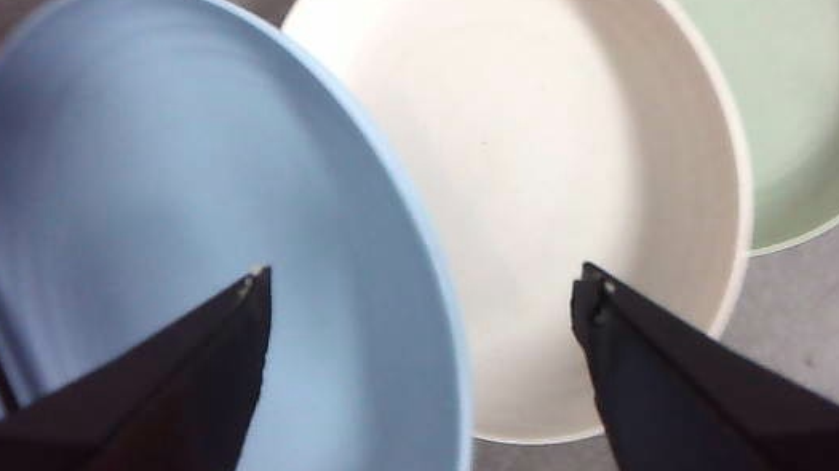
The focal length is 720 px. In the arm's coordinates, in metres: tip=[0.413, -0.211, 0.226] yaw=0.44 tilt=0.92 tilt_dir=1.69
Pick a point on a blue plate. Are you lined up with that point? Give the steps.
Blue plate: pixel (160, 149)
Where the gripper would land if it went straight down: (295, 388)
Gap right in the image ≈ -0.050 m
Gap up in the image ≈ 0.070 m
Image right, in the arm's axes = (cos(yaw), sin(yaw)) = (cos(0.44), sin(0.44)) = (0.905, 0.426)
Image up, in the arm's axes = (-sin(yaw), cos(yaw)) = (-0.426, 0.905)
Move = gap right × image right + gap up × image up = -0.050 × (0.905, 0.426) + 0.070 × (-0.426, 0.905) = (-0.075, 0.042) m
New position = tip + move = (0.413, -0.211) + (-0.075, 0.042) = (0.338, -0.169) m
Length of the move = √((-0.075)² + 0.042²) = 0.086 m
Lined up (within 0.02 m)? 0.086 ≥ 0.02, so no
